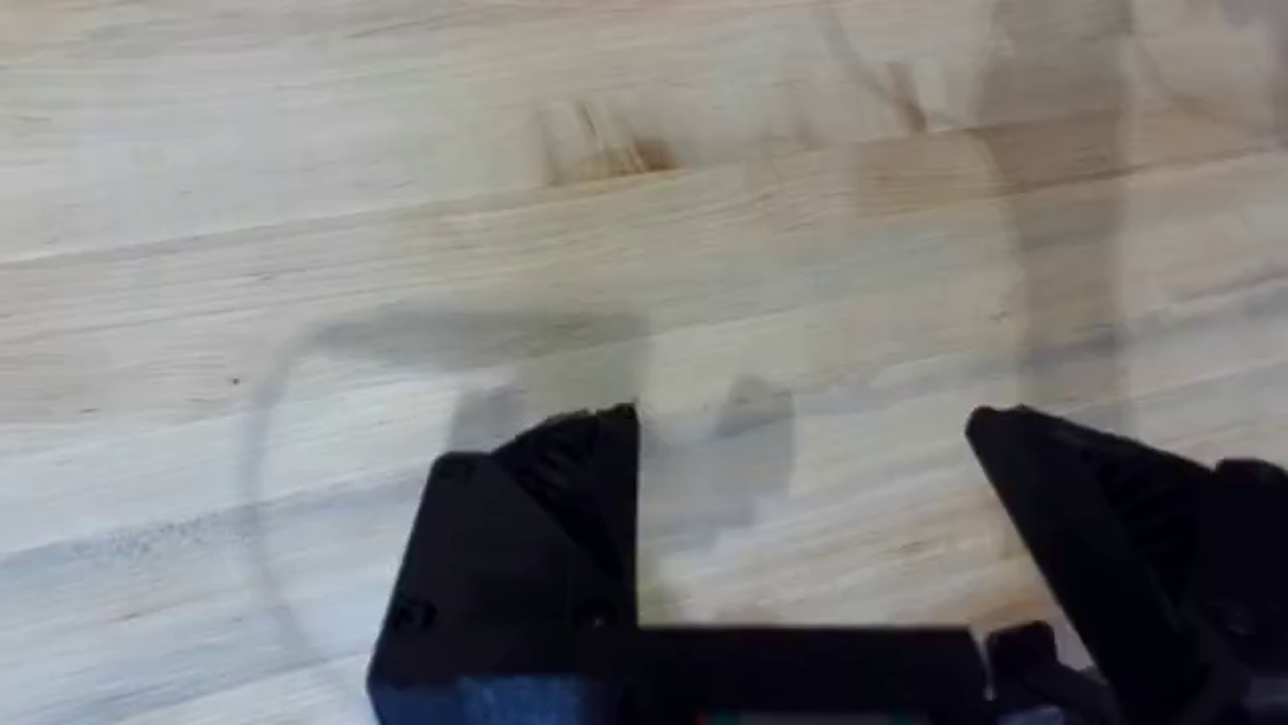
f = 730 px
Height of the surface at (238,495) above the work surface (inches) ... 0.0
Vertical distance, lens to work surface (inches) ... 16.1
